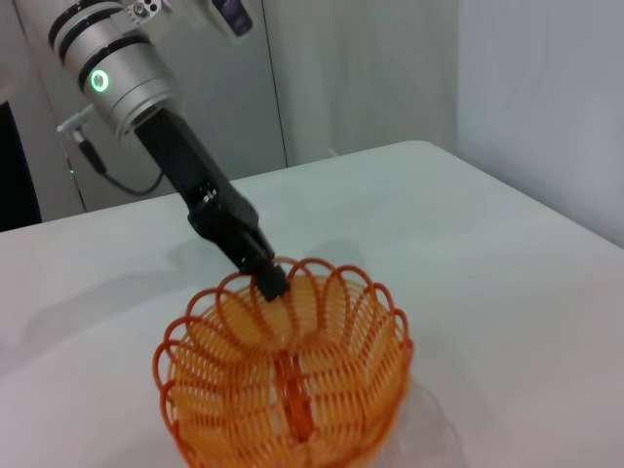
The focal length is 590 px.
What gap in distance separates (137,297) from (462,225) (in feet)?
1.094

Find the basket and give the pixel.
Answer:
(288, 390)

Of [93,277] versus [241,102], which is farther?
[241,102]

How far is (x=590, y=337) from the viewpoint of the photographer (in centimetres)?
45.5

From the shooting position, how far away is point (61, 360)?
48.0 cm

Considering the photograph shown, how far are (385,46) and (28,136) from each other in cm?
125.7

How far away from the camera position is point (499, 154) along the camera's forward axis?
2.471 feet

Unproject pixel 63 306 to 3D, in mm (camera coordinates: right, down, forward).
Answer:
(-234, 65, 548)

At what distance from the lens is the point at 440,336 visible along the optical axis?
46.8 centimetres

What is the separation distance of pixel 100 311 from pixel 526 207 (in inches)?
17.63

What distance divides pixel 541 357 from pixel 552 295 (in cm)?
8.2

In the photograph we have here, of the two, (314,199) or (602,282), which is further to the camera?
(314,199)

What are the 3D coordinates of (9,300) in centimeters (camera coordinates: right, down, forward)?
(-29.2, 6.2, 56.4)

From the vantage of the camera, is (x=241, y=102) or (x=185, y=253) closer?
(x=185, y=253)

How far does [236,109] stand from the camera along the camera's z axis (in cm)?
201.1

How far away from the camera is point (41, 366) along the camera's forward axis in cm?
47.5

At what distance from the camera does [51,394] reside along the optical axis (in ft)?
1.463

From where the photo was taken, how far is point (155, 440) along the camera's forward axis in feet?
1.305
